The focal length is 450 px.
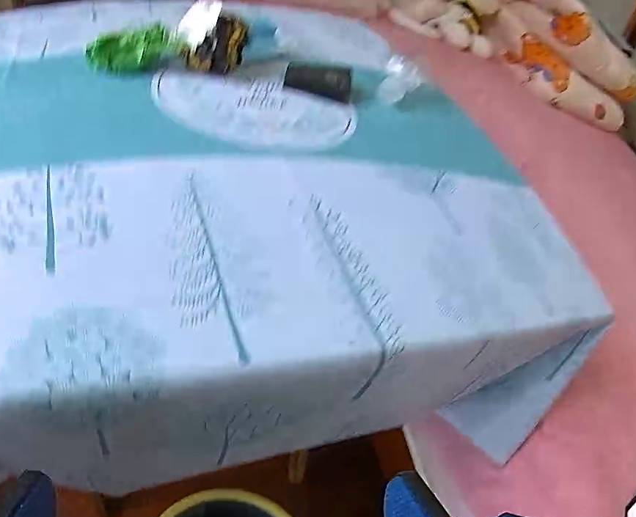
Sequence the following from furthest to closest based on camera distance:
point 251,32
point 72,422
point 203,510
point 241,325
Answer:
1. point 203,510
2. point 251,32
3. point 241,325
4. point 72,422

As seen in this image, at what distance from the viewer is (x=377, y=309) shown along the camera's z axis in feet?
0.938

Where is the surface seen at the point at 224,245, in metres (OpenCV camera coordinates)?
(-0.059, -0.009, 0.283)

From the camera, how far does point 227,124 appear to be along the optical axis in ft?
1.253

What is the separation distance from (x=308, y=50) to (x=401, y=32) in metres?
0.930

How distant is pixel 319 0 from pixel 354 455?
125.0cm

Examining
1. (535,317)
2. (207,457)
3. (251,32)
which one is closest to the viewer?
(207,457)

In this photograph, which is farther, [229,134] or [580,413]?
[580,413]

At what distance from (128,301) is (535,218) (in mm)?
415

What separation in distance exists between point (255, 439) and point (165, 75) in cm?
36.2

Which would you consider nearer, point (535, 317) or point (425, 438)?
point (535, 317)

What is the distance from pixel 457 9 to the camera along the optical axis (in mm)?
1464

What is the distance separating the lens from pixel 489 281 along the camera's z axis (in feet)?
1.142

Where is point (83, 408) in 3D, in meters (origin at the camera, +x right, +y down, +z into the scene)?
(-0.115, 0.072, 0.193)

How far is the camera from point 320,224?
1.062 feet

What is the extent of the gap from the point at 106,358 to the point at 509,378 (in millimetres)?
418

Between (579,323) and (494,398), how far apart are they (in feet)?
0.490

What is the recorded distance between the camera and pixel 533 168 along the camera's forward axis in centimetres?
92.5

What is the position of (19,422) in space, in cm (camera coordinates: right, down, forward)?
(-15.3, 8.1, 18.5)

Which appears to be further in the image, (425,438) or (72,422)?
(425,438)

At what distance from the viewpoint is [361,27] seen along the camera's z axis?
0.740m

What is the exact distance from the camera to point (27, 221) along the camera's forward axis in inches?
9.89

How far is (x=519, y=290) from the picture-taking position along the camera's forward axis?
35.5 cm
